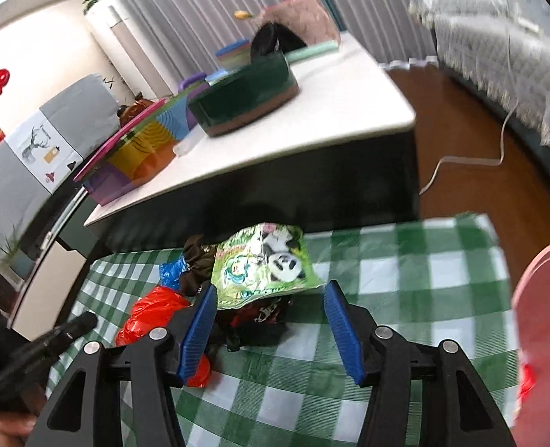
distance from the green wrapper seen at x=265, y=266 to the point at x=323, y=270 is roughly 0.051 m
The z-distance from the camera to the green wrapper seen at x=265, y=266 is 0.207 m.
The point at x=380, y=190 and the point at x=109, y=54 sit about 2.281 m from each other.
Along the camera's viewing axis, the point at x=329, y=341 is 0.162 m out.
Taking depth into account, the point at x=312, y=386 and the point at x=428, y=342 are 0.088 m apart.
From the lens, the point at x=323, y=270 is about 0.206 m away.
